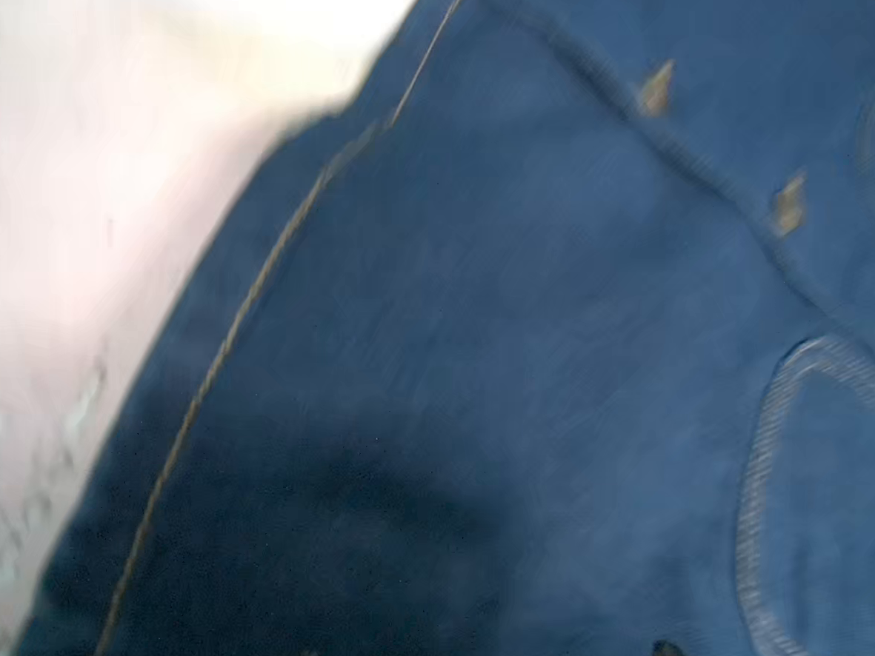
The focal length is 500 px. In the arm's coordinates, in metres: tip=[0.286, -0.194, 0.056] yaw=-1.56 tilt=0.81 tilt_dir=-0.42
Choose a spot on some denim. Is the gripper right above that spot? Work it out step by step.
Denim: at (531, 418)
Where the gripper would land: (426, 602)
Gap right in the image ≈ 0.029 m
Gap up in the image ≈ 0.046 m
Image right, in the arm's axes = (cos(yaw), sin(yaw)) = (cos(-1.56), sin(-1.56)) = (0.011, -1.000)
Image up, in the arm's axes = (-sin(yaw), cos(yaw)) = (1.000, 0.011)
Move = gap right · image right + gap up · image up = 0.029 · (0.011, -1.000) + 0.046 · (1.000, 0.011) = (0.046, -0.028) m
Target = tip + move = (0.286, -0.194) + (0.046, -0.028) = (0.332, -0.222) m
Length of the move = √(0.046² + (-0.028)²) = 0.054 m
Lined up (within 0.02 m)? 0.054 ≥ 0.02, so no
